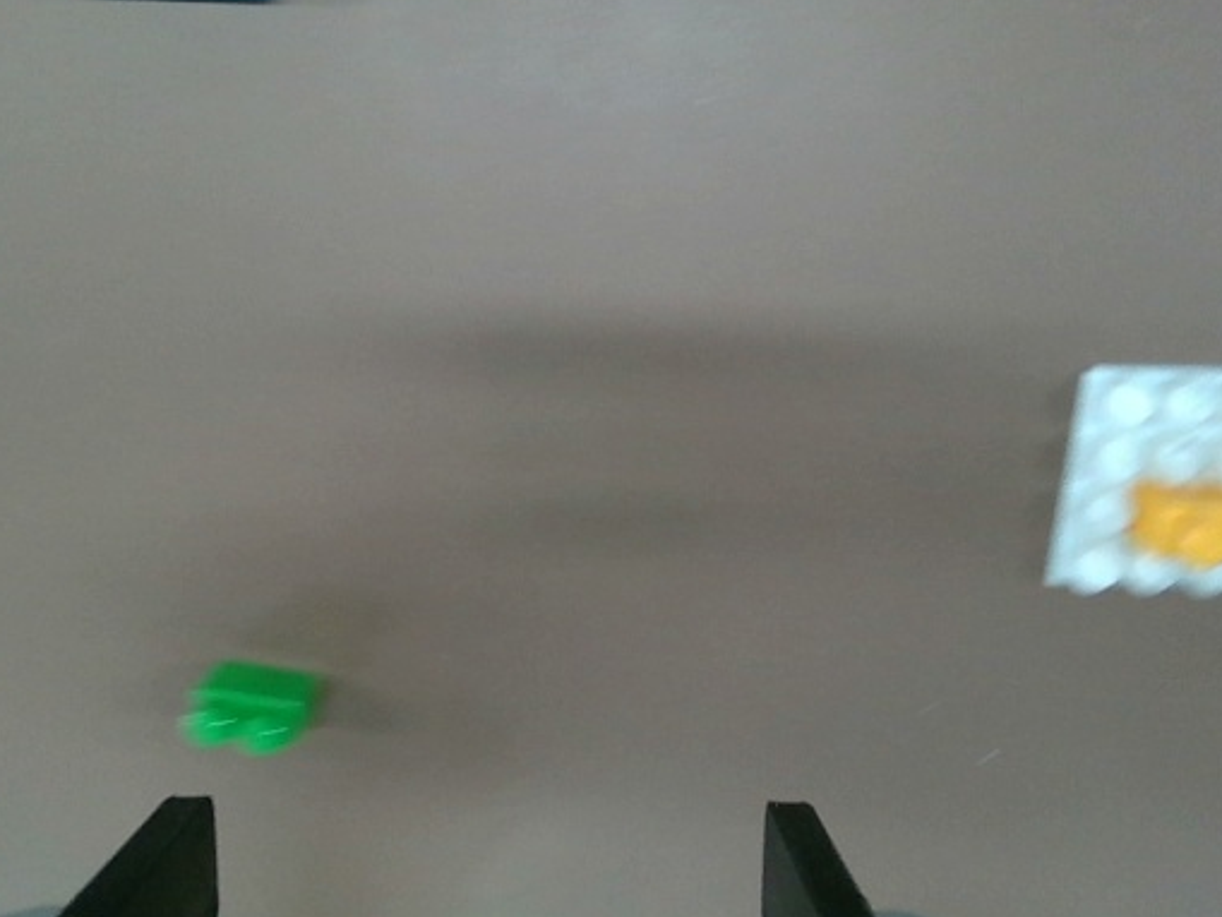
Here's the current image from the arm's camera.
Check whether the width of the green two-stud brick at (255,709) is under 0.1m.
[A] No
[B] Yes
B
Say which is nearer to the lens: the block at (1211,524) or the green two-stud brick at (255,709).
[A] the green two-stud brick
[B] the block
B
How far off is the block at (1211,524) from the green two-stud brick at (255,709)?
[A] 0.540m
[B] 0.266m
A
